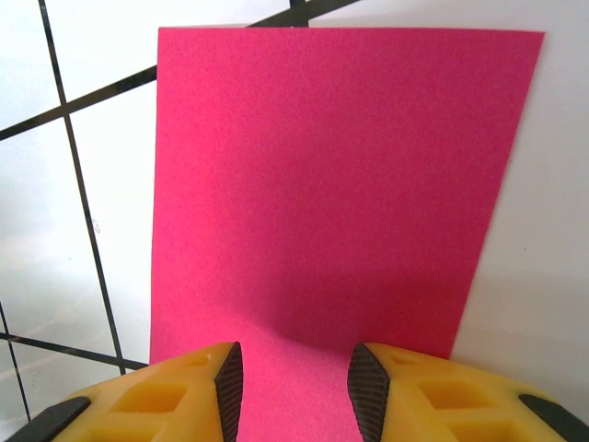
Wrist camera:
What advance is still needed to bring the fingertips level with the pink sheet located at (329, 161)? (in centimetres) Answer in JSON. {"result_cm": 1.5}
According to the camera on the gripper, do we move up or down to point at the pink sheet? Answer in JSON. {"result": "up"}
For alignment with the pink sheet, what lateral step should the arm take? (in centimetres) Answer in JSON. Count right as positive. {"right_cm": 0.6}
